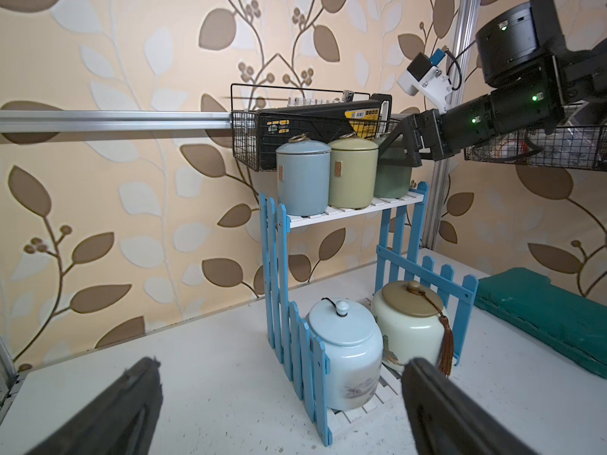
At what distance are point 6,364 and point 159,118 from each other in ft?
1.699

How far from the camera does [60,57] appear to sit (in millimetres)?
370

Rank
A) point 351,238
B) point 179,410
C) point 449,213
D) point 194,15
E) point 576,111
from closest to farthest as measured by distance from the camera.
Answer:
point 576,111, point 179,410, point 194,15, point 351,238, point 449,213

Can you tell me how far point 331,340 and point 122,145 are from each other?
47.9 cm

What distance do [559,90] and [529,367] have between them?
0.438m

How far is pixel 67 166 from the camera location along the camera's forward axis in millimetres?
412

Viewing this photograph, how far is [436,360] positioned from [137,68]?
0.691 metres

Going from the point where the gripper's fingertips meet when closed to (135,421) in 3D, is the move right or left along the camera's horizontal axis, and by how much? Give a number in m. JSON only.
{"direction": "left", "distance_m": 0.047}

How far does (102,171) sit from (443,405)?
567mm

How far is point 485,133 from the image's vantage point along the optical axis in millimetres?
367

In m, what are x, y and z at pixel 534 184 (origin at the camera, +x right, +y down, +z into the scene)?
(0.615, -0.109, 0.730)

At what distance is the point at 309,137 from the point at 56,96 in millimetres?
419

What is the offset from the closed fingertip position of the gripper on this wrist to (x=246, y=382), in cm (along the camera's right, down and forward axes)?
(-9.3, 20.1, 34.0)

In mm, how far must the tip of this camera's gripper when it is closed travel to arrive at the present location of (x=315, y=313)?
309

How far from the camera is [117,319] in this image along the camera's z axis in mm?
516

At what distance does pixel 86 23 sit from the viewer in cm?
37.6

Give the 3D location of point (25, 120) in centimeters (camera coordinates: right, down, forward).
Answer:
(-43.0, -15.5, 35.8)

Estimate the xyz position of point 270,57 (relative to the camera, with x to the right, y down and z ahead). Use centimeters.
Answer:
(-7.3, -34.0, 53.7)

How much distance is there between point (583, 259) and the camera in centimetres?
67.7

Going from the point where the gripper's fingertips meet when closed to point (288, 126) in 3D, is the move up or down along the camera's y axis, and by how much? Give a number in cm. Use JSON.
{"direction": "up", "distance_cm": 20.7}

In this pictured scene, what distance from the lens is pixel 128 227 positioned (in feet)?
1.585

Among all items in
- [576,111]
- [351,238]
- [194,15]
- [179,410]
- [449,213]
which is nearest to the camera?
[576,111]

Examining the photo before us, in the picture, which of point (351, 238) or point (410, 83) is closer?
point (410, 83)

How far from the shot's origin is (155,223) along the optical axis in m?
0.508

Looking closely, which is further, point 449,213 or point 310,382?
point 449,213

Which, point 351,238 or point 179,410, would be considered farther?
point 351,238

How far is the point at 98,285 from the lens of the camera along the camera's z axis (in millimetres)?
482
